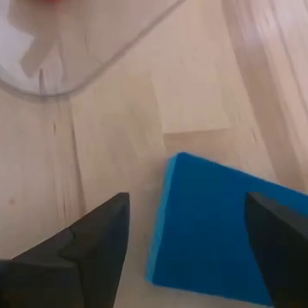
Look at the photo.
depth order the point at column 90, row 273 vs the dark blue sponge located at column 234, row 235 - farther: The dark blue sponge located at column 234, row 235.
depth separation the point at column 239, row 241 to the point at column 256, row 44: 0.060 metres.
3D dist the dark blue sponge located at column 234, row 235 to the point at column 242, row 144: 0.059 metres.
lens-to-point at column 112, row 51 distance: 0.157 metres.
depth at the point at column 92, row 87: 0.148 metres.
farther of the point at column 242, row 144 and the point at column 60, row 83: The point at column 242, row 144.
the point at column 256, row 44 → the point at column 112, row 51 length: 0.107 metres.
